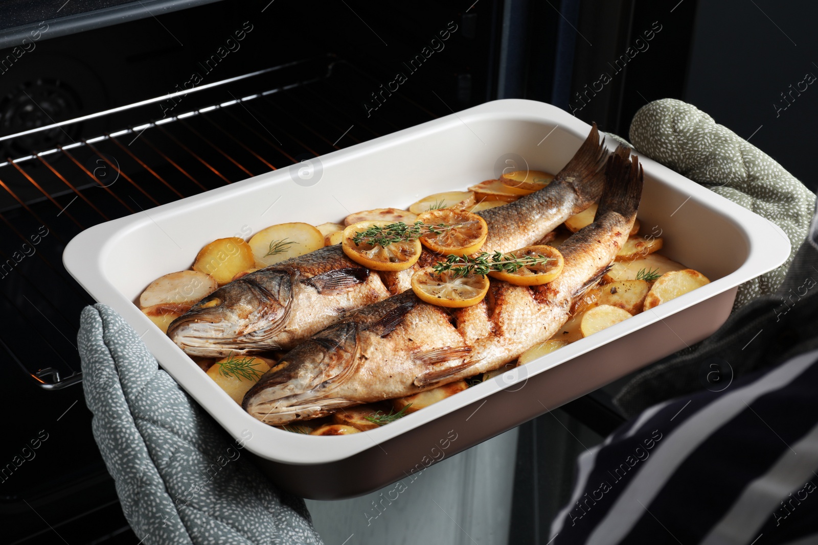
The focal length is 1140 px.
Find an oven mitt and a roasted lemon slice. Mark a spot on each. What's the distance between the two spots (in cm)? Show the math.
Oven mitt: at (726, 173), depth ≈ 72.6 cm
Roasted lemon slice: at (378, 251), depth ≈ 66.6 cm
Offset across the image ≈ 22.6 cm
Depth offset = 72.6 - 66.6 = 6.0 cm
Straight-line distance = √(offset across the image² + depth offset²) = √(22.6² + 6.0²) = 23.4 cm
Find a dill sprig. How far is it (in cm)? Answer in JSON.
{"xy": [487, 263], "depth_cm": 64.5}
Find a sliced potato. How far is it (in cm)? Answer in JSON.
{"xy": [428, 397], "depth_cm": 61.7}
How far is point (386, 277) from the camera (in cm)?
66.2
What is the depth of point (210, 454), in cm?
55.8
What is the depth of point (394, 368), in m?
0.605
